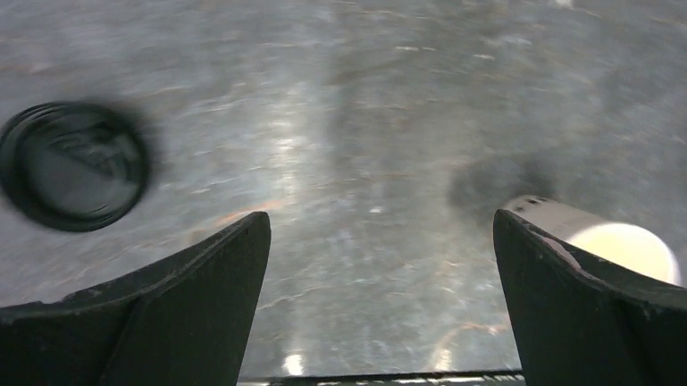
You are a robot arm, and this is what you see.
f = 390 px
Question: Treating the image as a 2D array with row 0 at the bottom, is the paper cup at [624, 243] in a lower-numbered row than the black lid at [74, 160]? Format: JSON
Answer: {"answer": "yes"}

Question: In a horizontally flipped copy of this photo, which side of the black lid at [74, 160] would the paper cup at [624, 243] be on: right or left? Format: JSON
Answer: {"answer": "left"}

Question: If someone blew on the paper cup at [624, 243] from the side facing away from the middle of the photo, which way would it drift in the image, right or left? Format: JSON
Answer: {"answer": "left"}

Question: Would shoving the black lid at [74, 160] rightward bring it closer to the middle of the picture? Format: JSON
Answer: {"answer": "yes"}

